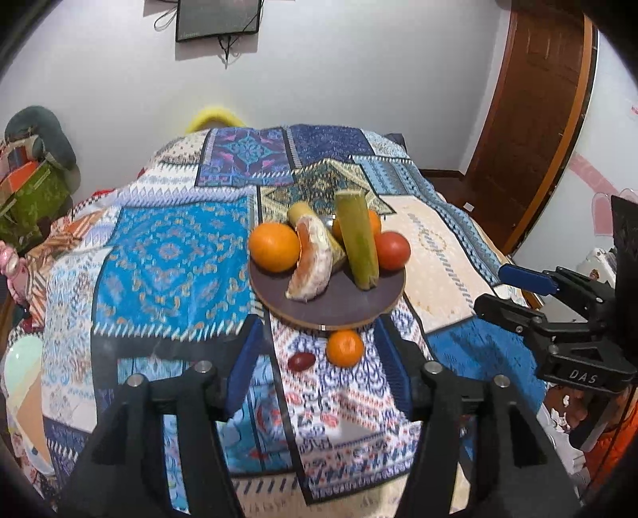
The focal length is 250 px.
### Give the pixel coordinates of a patchwork bedspread.
(x=172, y=255)

### Where in the image can you see the dark red date-like fruit?
(x=301, y=360)

### Do you have the dark round plate in sight? Return a boolean.
true

